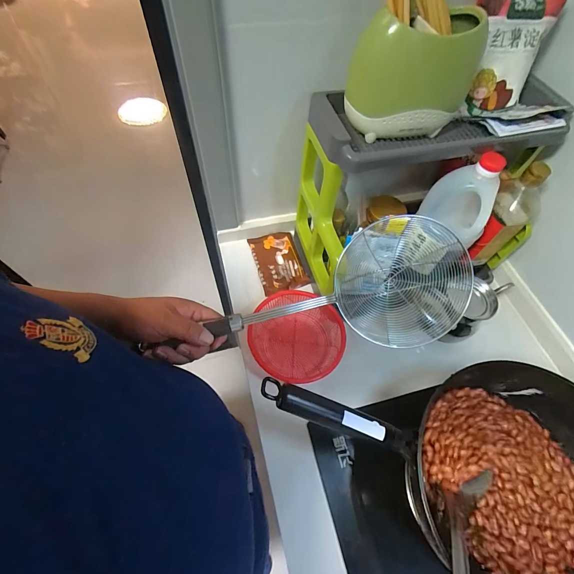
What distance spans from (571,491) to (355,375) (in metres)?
0.339

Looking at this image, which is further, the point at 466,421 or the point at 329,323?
the point at 329,323

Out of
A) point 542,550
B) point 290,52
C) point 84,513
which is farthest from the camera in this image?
point 290,52

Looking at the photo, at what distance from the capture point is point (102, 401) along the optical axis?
342 mm

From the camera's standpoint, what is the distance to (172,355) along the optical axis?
365 millimetres

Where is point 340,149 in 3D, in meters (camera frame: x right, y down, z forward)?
(0.074, -0.192, 0.438)

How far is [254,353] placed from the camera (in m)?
0.543

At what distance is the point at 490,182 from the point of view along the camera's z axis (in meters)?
0.495

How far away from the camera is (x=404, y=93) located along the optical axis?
0.490 metres

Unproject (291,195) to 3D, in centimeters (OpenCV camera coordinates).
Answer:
(0.9, -20.2, 69.4)

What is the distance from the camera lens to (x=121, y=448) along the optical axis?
0.339 meters

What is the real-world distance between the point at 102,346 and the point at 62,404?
2.67 inches

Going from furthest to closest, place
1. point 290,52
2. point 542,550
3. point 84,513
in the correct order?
point 290,52 → point 542,550 → point 84,513

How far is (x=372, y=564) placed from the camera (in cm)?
46.5

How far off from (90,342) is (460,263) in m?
0.418

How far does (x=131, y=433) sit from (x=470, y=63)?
62.5cm

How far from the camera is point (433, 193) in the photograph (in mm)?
567

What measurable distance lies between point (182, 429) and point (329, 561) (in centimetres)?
32.7

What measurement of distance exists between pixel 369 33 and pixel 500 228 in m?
0.401

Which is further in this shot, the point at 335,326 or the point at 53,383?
the point at 335,326

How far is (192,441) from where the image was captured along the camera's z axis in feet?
1.179

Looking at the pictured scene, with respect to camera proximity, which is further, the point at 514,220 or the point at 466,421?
the point at 514,220

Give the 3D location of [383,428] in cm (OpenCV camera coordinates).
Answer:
(11.6, 17.1, 38.0)
